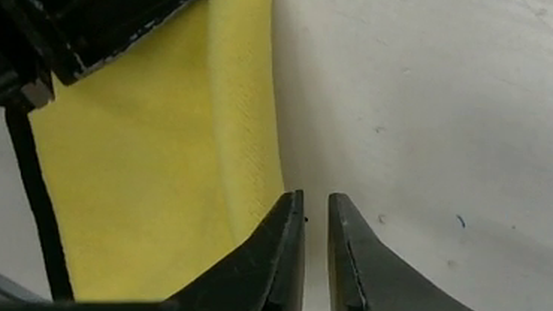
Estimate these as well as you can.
The correct sideways move for the gripper to avoid the black edging at x=36, y=193 is to the right.
To reach the black edging at x=36, y=193, the yellow cloth at x=156, y=150 would have to move horizontally in the image, toward the left.
